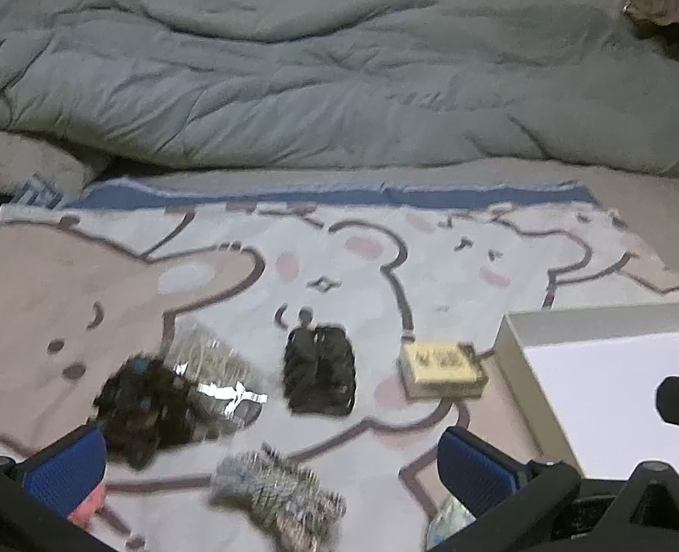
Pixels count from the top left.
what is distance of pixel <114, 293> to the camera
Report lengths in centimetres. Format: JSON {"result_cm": 51.8}
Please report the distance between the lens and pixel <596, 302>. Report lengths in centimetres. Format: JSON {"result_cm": 59.4}
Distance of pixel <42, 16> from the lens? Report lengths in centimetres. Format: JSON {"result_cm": 75.2}
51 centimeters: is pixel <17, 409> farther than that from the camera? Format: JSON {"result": false}
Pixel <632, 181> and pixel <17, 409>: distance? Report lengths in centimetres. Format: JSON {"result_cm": 117.5}
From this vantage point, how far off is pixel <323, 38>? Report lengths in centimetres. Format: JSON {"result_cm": 104.9}
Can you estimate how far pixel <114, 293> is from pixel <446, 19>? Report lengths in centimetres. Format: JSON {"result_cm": 101.3}
